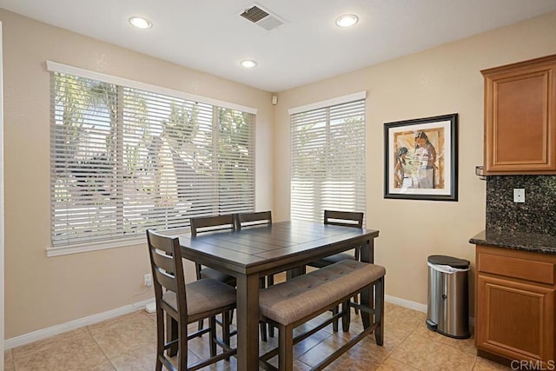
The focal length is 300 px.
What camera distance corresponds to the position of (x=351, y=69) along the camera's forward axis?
3744mm

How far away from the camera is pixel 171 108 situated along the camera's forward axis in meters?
3.57

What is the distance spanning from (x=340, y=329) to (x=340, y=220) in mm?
1161

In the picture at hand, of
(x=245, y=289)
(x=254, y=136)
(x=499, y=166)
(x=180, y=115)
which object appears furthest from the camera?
(x=254, y=136)

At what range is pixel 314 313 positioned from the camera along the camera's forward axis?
195cm

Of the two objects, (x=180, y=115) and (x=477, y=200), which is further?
(x=180, y=115)

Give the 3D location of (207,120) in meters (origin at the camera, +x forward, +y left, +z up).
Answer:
(3.93, 0.92, 0.85)

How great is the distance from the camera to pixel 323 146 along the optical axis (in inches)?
165

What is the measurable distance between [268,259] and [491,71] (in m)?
2.34

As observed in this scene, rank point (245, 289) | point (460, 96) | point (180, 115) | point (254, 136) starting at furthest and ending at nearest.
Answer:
point (254, 136) → point (180, 115) → point (460, 96) → point (245, 289)

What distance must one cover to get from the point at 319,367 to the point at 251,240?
101 cm

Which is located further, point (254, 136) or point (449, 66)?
point (254, 136)

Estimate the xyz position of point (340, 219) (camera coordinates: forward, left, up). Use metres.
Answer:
(3.29, -0.68, -0.37)

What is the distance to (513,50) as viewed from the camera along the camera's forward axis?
2.70 meters

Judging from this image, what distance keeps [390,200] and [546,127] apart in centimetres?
155

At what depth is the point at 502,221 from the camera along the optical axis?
2713mm

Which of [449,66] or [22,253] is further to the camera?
[449,66]

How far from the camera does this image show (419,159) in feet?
10.7

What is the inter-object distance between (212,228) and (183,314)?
5.05 ft

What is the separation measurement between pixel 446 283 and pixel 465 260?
0.38m

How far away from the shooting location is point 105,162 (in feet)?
9.98

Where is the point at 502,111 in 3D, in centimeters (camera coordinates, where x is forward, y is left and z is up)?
(244, -181, 60)

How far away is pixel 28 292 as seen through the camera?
2605 millimetres
